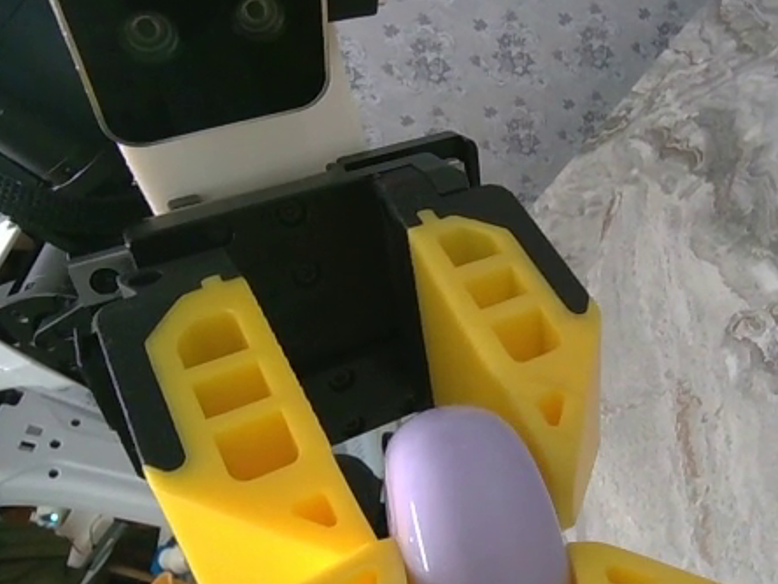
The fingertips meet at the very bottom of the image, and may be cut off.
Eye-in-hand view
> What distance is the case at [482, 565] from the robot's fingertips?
1.8 centimeters
